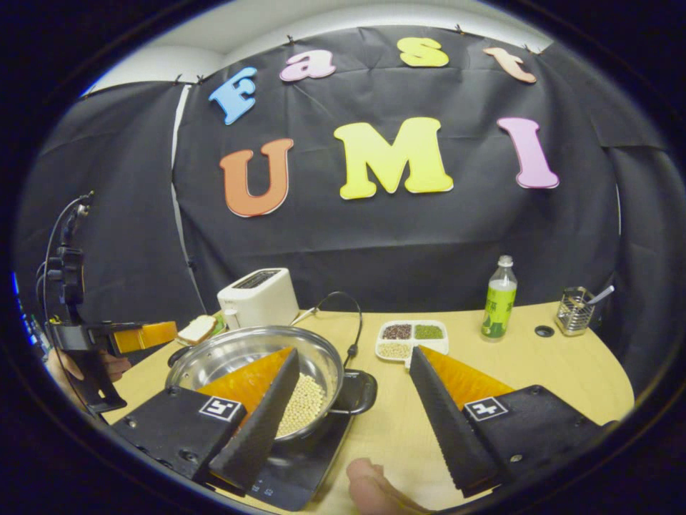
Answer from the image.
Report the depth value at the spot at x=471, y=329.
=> Approximately 478 millimeters.
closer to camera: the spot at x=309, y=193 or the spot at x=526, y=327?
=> The spot at x=526, y=327 is closest.
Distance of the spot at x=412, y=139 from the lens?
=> Estimated at 636 millimeters.
